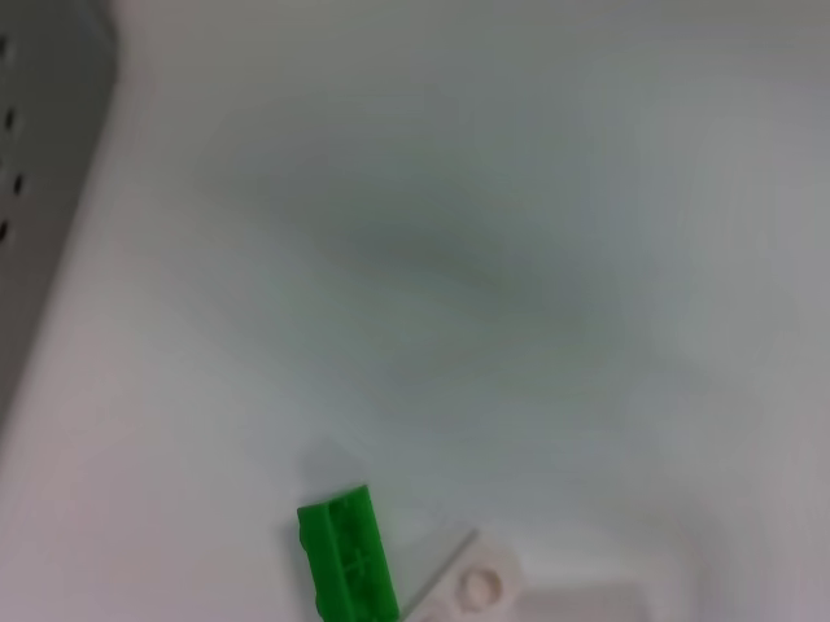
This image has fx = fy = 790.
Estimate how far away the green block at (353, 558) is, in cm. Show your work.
True size ≈ 1.8 cm
Opposite edges: (310, 569), (385, 551)
Size in pixels = √((385 - 310)² + (569 - 551)²) = 77 px
Distance from the camera = focal length · true size / size in pixels = 790 · 1.8 / 77 = 18.5 cm
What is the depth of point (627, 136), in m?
0.202
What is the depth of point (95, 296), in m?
0.199
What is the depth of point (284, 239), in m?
0.200
